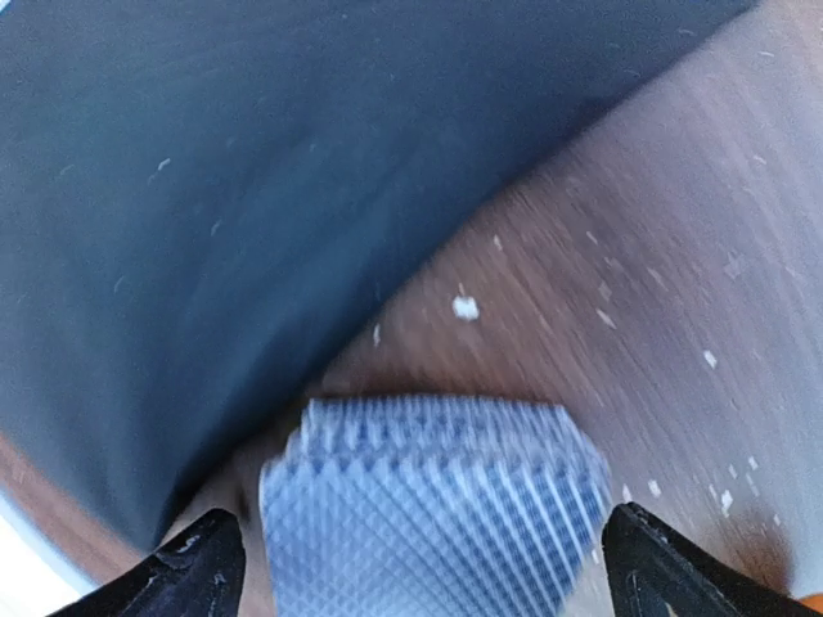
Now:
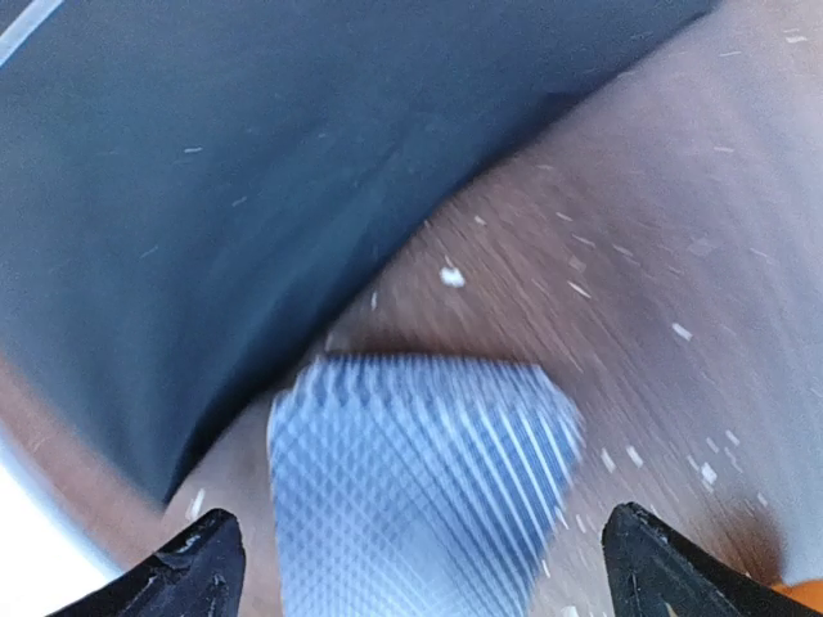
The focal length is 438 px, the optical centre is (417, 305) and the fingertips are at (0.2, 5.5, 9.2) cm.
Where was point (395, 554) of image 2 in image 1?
[402, 609]
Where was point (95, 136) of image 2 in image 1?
[56, 146]
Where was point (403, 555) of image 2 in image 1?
[410, 609]
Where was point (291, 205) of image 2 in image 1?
[279, 231]
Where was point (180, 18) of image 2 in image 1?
[150, 9]
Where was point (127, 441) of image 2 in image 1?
[108, 488]
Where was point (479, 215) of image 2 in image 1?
[497, 237]
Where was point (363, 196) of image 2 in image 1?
[363, 219]
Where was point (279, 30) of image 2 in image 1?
[264, 22]
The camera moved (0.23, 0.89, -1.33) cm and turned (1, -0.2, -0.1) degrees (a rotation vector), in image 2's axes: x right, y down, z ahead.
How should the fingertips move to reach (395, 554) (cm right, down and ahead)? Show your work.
Same point in image 1: (402, 609)
Lens distortion: too large to triangulate
Depth ≈ 8.2 cm
Right of the camera ≈ -0.5 cm
Down from the camera ≈ 5.3 cm
From the fingertips = (right, down, depth) - fingertips = (-0.5, 5.3, 8.2) - (0.2, 5.5, 9.2) = (-0.7, -0.2, -1.0) cm
Between the fingers? yes
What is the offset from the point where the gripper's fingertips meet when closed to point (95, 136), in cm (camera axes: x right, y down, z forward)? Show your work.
Same point in image 1: (56, 146)
Lens distortion: too large to triangulate
Depth ≈ 7.9 cm
Right of the camera ≈ -7.6 cm
Down from the camera ≈ -4.0 cm
From the fingertips = (right, down, depth) - fingertips = (-7.6, -4.0, 7.9) - (0.2, 5.5, 9.2) = (-7.8, -9.5, -1.3) cm
Between the fingers? no
